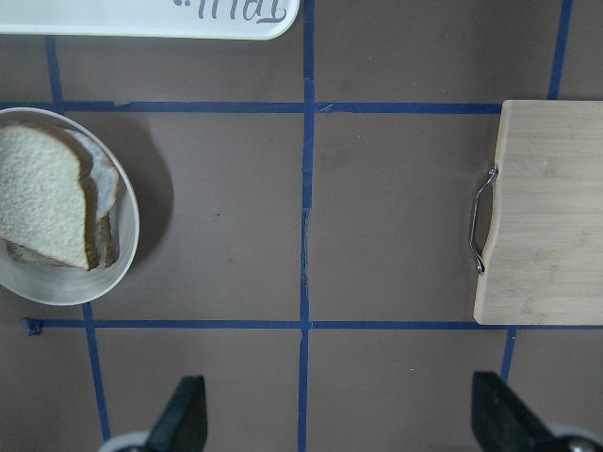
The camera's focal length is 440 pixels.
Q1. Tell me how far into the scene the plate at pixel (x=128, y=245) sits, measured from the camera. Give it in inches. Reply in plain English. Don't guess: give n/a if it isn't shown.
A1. The photo places the plate at pixel (x=128, y=245) at a depth of 18.0 inches.

